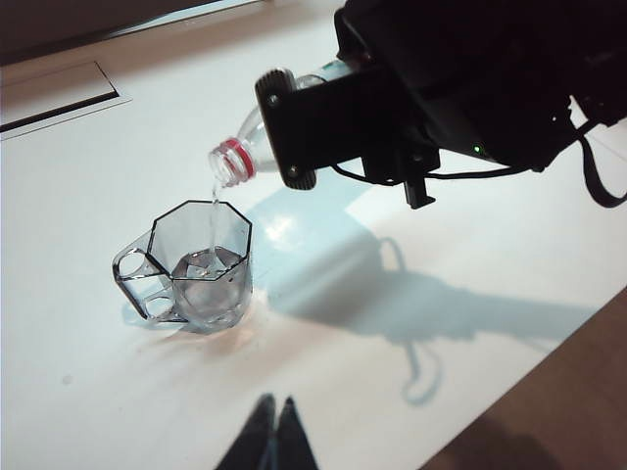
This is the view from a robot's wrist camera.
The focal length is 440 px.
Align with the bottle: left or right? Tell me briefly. From what I can see, left.
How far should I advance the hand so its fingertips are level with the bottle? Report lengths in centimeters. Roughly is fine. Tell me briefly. 23 centimetres more.
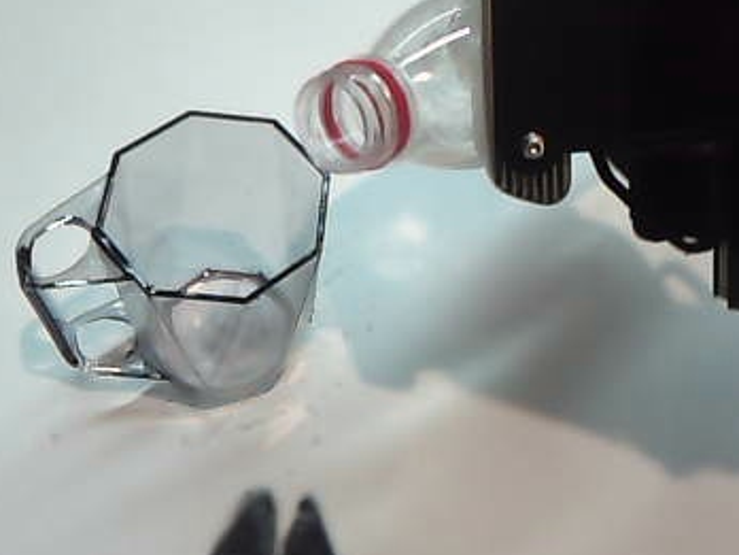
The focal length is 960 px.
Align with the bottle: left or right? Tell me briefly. From what I can see, right.
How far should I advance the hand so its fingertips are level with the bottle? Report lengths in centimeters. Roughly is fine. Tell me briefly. 18 centimetres more.
